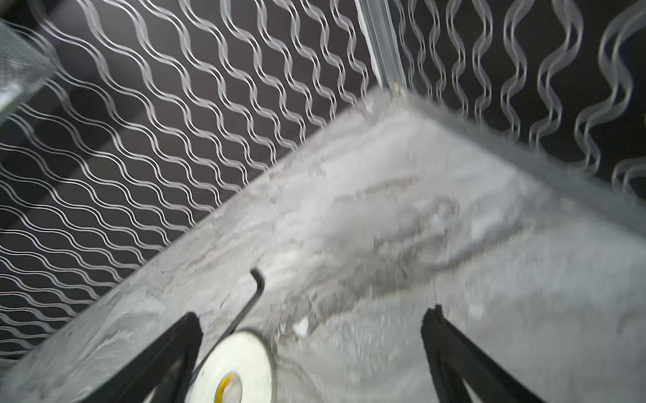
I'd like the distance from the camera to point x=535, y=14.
197 millimetres

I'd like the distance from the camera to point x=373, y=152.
364 millimetres

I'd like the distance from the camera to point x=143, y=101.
390 millimetres

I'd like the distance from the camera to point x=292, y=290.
298 millimetres

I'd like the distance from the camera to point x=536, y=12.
197 millimetres

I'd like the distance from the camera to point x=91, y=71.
349 millimetres

